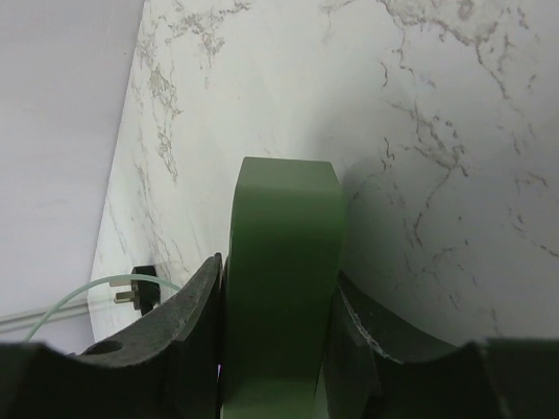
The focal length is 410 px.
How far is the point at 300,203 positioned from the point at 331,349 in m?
0.040

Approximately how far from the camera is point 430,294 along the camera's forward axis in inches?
4.53

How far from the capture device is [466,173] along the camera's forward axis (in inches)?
3.99

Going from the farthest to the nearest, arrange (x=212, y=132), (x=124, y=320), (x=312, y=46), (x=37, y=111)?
(x=124, y=320) → (x=37, y=111) → (x=212, y=132) → (x=312, y=46)

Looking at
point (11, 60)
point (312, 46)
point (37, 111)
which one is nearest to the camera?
point (312, 46)

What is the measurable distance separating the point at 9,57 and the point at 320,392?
33.1 centimetres

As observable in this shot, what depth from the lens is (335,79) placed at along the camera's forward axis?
13.9 cm

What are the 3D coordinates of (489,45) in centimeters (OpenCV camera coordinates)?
(4.8, -3.8, 9.3)

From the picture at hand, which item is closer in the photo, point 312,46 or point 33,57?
point 312,46

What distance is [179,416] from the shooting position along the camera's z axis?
7.2 cm

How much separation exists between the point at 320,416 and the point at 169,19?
24.9 cm

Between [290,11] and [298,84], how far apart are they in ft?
0.092

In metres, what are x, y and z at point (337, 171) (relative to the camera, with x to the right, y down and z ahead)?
(0.020, -0.013, 0.143)

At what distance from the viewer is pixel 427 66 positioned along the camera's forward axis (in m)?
0.108

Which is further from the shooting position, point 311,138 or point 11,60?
point 11,60

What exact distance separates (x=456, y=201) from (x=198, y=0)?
7.42 inches

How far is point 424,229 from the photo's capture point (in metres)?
0.114

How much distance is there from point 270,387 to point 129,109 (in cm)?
33.2

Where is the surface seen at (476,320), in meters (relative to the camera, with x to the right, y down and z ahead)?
(0.050, 0.028, 0.104)

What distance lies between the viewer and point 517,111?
3.52 inches

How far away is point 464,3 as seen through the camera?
97 mm

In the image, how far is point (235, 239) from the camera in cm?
10.0

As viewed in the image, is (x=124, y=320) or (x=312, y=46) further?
(x=124, y=320)
